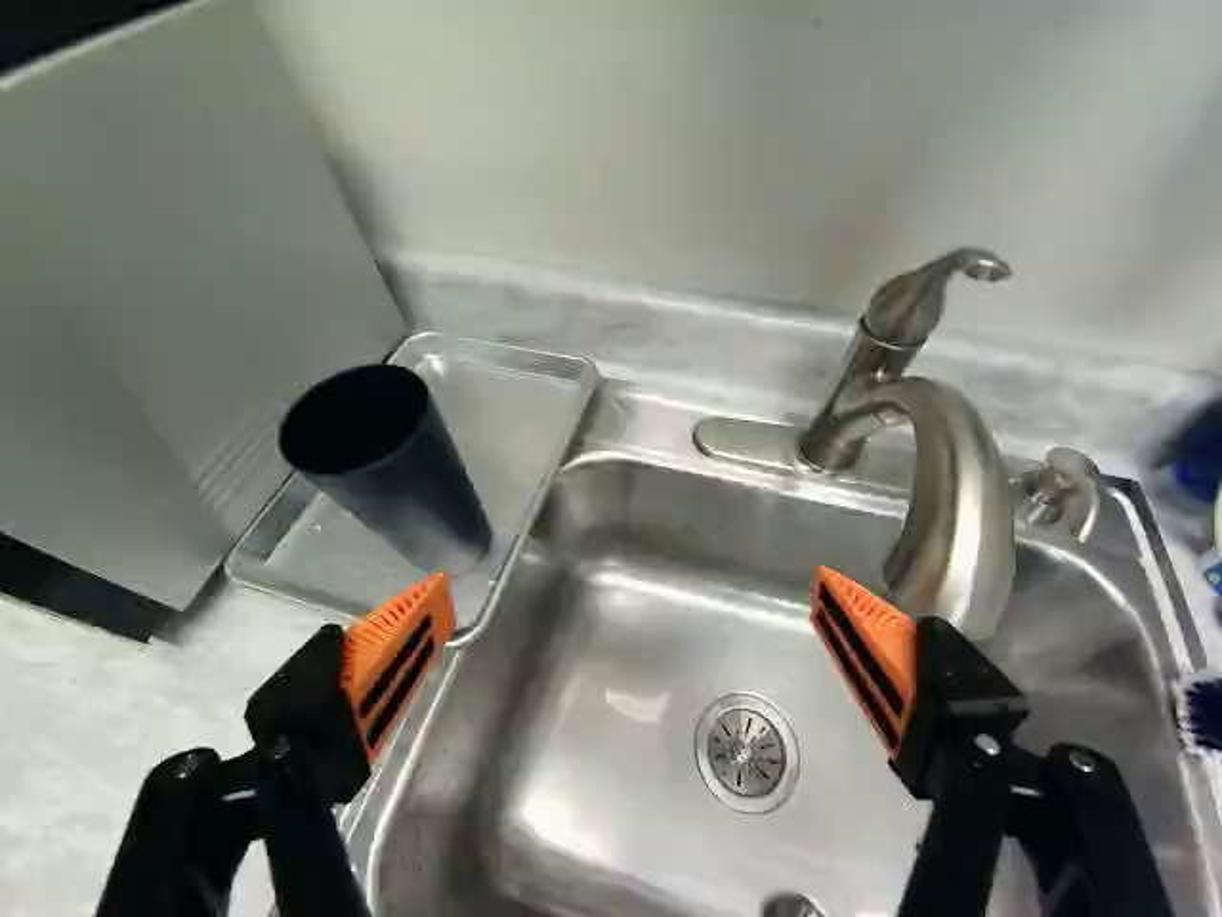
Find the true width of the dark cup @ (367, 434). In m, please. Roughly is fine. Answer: Around 0.08 metres, I'd say.
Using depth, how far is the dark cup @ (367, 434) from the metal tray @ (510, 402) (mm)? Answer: It comes to 201 millimetres.
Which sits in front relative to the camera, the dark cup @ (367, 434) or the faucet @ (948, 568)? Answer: Should be the faucet.
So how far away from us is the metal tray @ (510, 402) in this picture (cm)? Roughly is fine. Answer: I'd say 51 centimetres.
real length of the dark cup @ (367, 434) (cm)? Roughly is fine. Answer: Best guess, 16 centimetres.
